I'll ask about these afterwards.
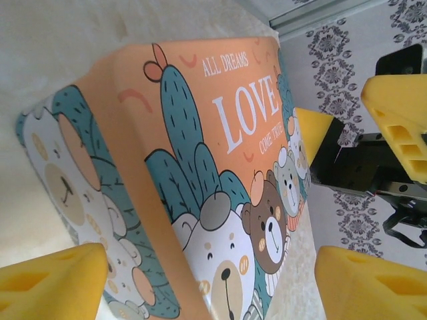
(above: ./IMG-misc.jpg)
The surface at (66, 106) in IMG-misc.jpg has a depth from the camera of 8 cm.
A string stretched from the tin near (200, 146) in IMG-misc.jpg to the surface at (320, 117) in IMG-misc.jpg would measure 19 cm.
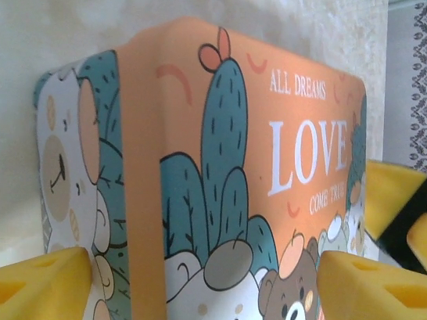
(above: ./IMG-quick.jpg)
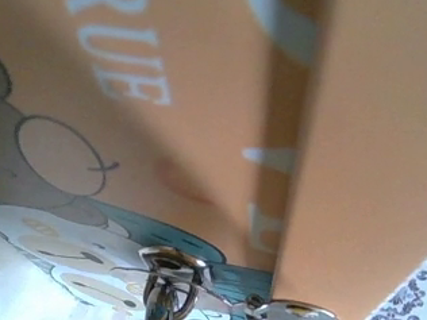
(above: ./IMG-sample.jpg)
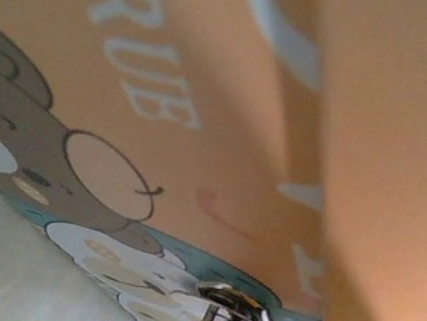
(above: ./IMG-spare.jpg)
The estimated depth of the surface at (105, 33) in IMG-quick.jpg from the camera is 13 cm.
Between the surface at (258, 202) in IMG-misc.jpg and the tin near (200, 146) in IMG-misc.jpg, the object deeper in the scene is the surface at (258, 202) in IMG-misc.jpg.
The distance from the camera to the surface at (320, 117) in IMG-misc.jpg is 24 cm.
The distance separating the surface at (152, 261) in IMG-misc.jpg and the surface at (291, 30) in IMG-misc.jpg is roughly 53 cm.
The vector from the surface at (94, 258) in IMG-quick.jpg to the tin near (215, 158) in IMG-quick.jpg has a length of 5 cm.
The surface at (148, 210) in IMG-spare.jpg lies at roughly 8 cm from the camera.
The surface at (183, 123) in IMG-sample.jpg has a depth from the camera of 6 cm.
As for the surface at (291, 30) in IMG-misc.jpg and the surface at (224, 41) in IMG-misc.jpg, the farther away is the surface at (291, 30) in IMG-misc.jpg.
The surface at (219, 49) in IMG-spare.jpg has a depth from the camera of 5 cm.
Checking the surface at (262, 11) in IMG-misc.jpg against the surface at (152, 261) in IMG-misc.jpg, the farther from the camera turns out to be the surface at (262, 11) in IMG-misc.jpg.
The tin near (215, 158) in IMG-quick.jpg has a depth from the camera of 8 cm.
